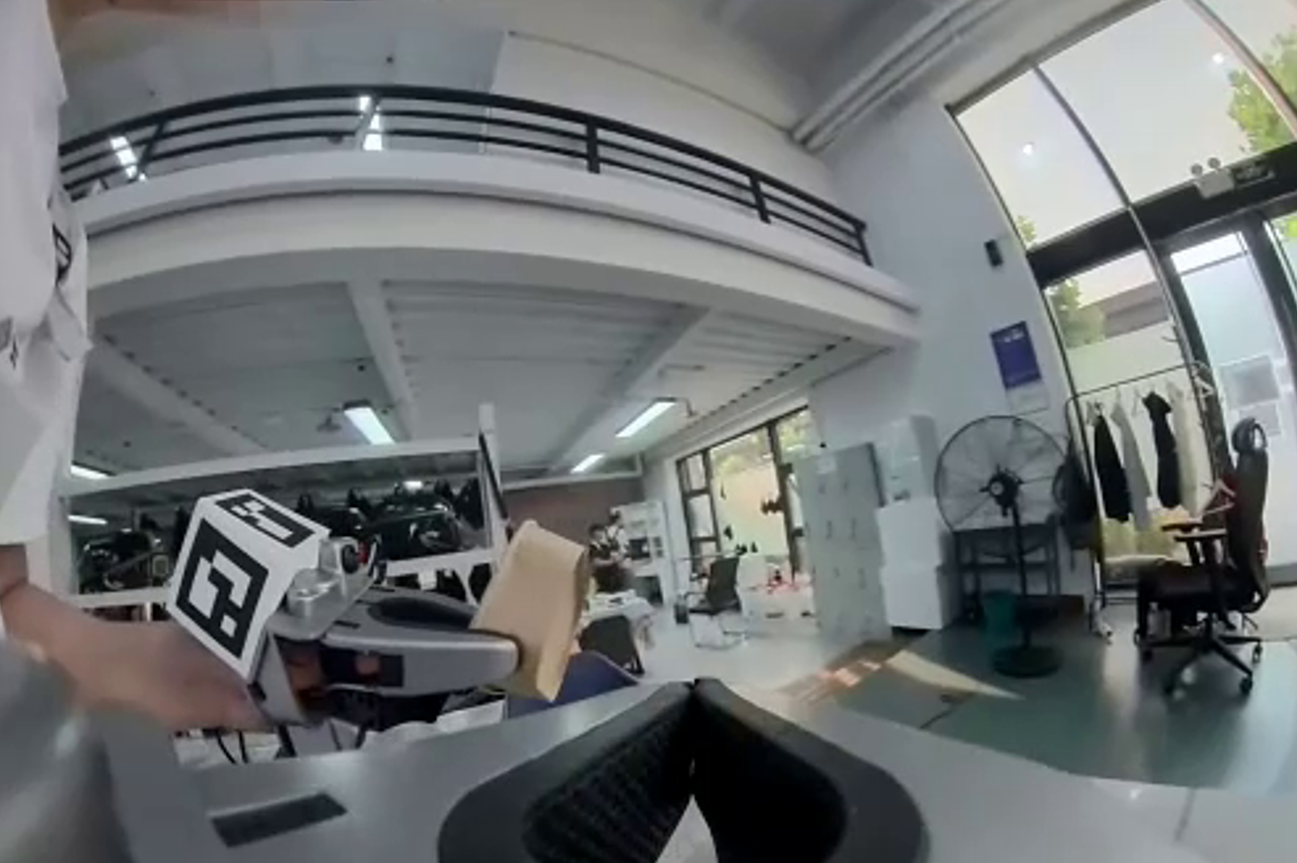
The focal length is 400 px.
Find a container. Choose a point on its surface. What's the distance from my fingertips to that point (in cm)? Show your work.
Where the fingertips would meet: pixel (666, 675), depth ≈ 10.7 cm
Container: pixel (532, 590), depth ≈ 22.3 cm
Forward = object depth - fingertip depth = 22.3 - 10.7 = 11.6 cm
Right of the fingertips ≈ -8.6 cm
Down from the fingertips ≈ 0.8 cm
Distance = √(forward² + right² + down²) = √(11.6² + (-8.6)² + 0.8²) = 14.5 cm
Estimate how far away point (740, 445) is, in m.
5.400
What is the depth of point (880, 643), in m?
2.976
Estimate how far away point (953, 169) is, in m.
2.492
